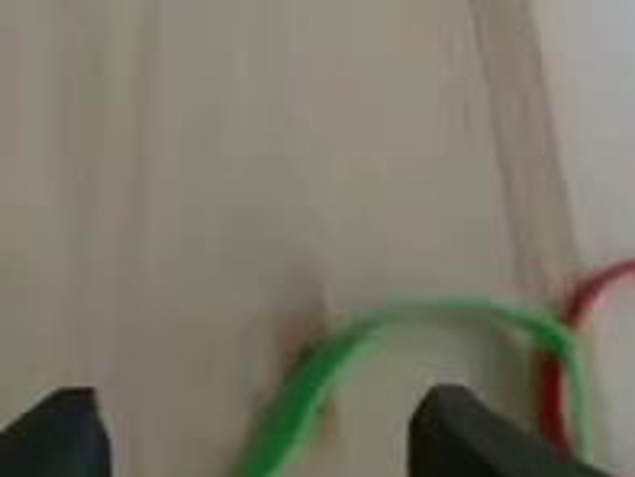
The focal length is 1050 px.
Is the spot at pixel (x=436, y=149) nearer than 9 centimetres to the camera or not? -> no
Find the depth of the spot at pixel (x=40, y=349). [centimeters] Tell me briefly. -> Somewhere near 13.8 centimetres.
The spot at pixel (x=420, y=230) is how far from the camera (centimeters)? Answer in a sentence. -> The depth is 16.3 centimetres.
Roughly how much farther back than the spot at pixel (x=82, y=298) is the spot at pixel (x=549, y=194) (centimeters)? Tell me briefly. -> Just about 3.2 centimetres.
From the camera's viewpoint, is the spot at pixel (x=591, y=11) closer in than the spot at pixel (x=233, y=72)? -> no
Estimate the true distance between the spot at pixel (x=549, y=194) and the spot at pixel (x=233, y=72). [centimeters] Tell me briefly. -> Straight line: 5.4 centimetres.
